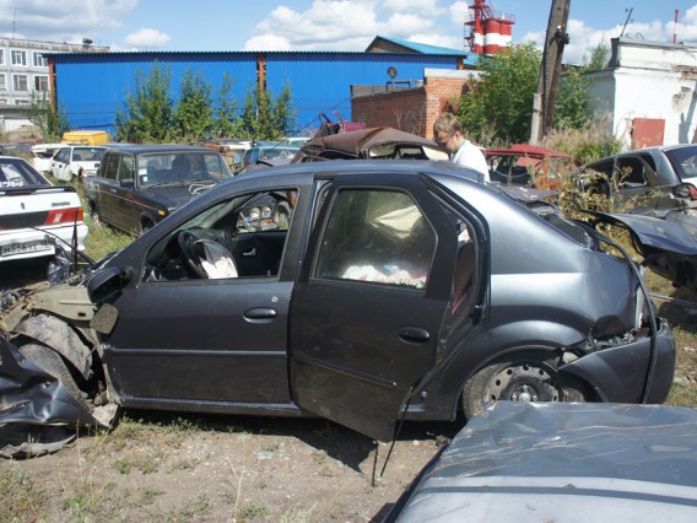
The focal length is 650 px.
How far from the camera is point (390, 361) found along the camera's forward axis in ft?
11.1

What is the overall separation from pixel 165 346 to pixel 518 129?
1958cm

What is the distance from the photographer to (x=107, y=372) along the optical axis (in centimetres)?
421

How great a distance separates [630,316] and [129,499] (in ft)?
9.60

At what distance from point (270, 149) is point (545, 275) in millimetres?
13805

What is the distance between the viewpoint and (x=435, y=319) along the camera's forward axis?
3251 mm

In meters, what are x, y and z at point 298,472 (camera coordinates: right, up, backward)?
(-0.29, -1.23, -3.82)

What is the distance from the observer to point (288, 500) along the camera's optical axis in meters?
3.53

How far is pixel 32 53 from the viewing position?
7696cm

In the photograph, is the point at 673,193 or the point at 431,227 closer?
the point at 431,227

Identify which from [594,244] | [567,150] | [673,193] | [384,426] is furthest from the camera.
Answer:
[567,150]

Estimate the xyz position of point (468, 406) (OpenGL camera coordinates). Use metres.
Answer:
(0.68, -0.83, -3.75)

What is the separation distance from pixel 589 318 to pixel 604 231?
4.86 metres

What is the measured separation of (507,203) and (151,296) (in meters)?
2.23

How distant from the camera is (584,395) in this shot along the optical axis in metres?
3.62

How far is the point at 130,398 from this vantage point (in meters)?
4.18

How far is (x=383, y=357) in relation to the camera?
134 inches

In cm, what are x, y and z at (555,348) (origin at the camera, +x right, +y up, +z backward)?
(110, -46, -351)

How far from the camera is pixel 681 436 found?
2202 mm

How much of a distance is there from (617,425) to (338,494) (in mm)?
1737

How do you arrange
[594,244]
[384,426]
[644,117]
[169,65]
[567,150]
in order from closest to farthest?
[384,426] → [594,244] → [567,150] → [644,117] → [169,65]

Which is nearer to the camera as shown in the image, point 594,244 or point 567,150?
point 594,244
